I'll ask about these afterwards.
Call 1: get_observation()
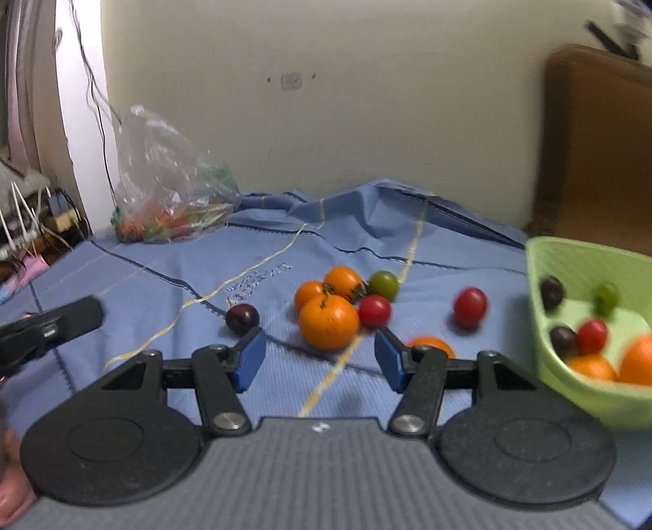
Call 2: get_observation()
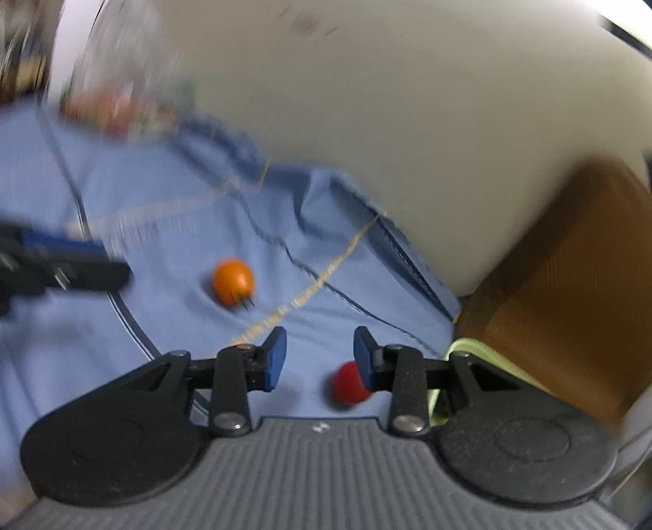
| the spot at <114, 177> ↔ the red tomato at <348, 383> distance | 28.1 centimetres. |
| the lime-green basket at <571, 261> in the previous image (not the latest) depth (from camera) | 19.8 centimetres. |
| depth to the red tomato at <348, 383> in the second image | 16.8 centimetres. |
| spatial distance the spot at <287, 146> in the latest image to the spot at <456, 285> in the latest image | 27.6 centimetres. |
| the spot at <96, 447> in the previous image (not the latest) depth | 3.8 centimetres. |
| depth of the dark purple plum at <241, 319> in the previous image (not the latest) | 22.3 centimetres. |
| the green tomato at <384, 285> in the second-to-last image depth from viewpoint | 23.9 centimetres. |
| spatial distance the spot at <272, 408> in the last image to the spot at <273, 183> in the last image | 25.7 centimetres. |
